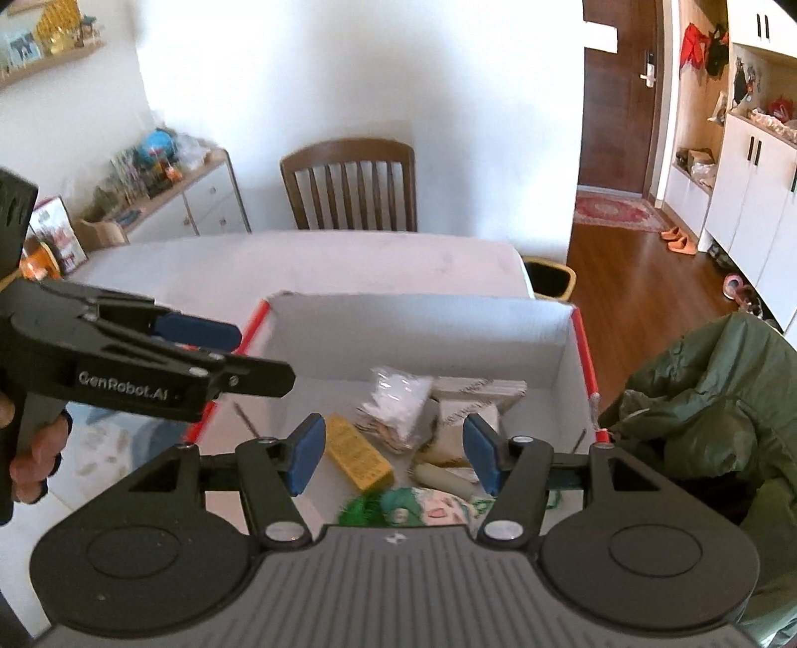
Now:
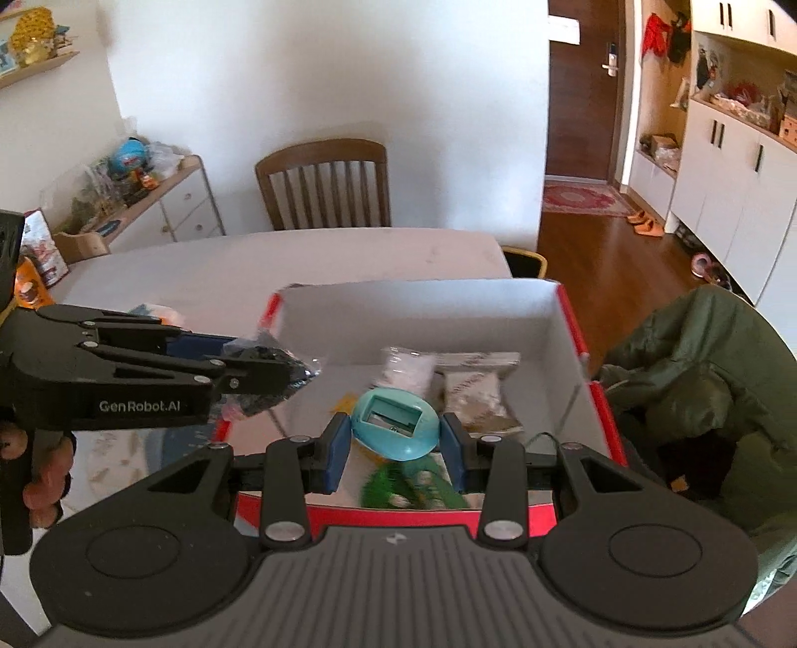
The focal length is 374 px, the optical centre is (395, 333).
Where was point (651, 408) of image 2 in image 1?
[670, 442]
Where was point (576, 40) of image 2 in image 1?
[613, 48]
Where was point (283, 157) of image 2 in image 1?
[309, 155]
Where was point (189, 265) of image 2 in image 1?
[199, 261]
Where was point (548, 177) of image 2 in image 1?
[582, 188]
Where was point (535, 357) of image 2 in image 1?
[545, 386]
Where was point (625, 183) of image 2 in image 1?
[660, 198]
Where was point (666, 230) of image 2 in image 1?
[699, 248]
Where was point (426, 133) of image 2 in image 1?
[456, 136]
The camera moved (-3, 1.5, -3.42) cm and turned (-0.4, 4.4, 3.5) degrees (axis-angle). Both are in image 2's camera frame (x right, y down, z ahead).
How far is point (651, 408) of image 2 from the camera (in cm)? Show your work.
Match in image 1: (670, 442)
Lens distortion: too large to triangulate
Depth: about 55.4 cm
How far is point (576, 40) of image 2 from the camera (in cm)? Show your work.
Match in image 1: (613, 48)
Lens distortion: too large to triangulate
Depth: about 178.6 cm
